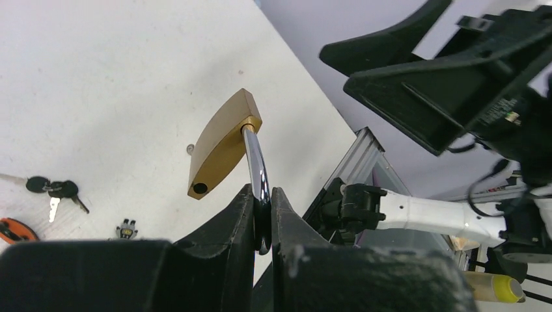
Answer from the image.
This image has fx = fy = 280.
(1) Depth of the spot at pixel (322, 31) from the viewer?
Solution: It's roughly 69.4 cm from the lens.
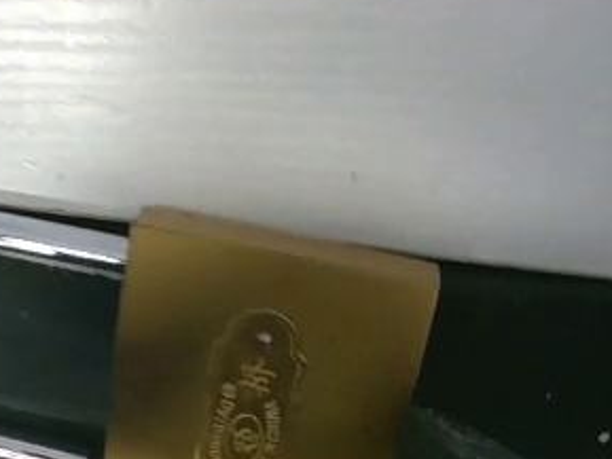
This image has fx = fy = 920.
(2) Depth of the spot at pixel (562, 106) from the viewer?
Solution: It's roughly 14.4 cm from the lens.
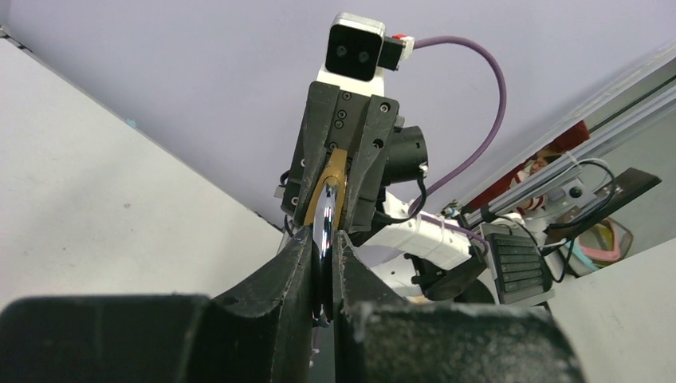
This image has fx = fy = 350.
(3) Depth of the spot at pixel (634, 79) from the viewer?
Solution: It's roughly 66.6 cm from the lens.
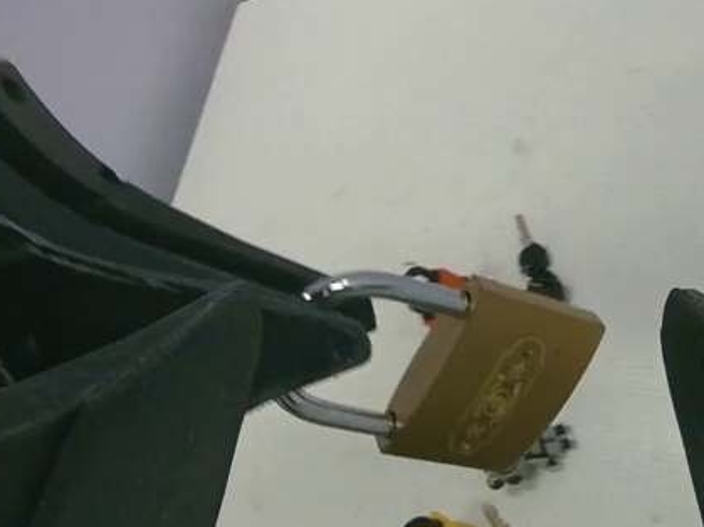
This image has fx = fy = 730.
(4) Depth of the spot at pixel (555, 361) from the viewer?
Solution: It's roughly 22.1 cm from the lens.
